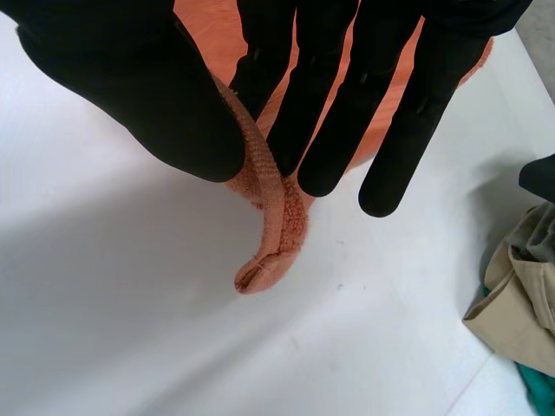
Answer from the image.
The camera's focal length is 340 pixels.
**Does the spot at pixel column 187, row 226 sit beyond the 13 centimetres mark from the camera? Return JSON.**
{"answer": true}

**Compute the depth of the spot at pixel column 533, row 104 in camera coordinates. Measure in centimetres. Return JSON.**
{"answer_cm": 54.1}

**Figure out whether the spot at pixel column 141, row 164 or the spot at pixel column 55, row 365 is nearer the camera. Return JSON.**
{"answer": "spot at pixel column 55, row 365"}

